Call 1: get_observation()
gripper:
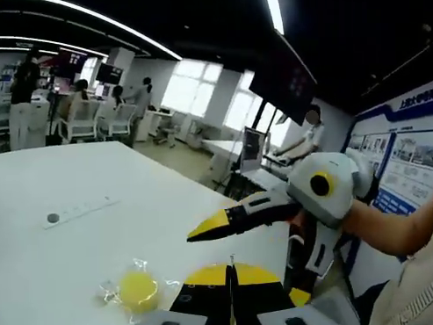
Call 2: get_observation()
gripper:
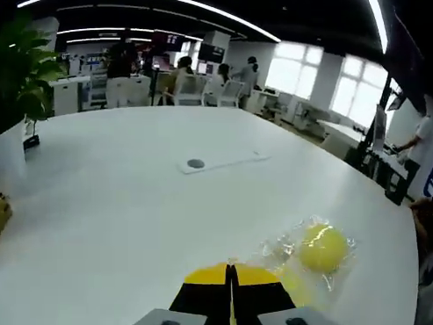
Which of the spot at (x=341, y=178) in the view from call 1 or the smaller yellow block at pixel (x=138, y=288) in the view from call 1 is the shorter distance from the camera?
The spot at (x=341, y=178) in the view from call 1.
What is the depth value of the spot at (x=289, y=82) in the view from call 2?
4.92 metres.
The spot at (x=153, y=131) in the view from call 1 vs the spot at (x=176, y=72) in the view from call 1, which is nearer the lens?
The spot at (x=153, y=131) in the view from call 1.
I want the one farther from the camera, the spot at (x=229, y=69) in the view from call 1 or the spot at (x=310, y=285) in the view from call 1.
The spot at (x=229, y=69) in the view from call 1.
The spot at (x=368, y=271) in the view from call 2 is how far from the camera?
0.21 metres.
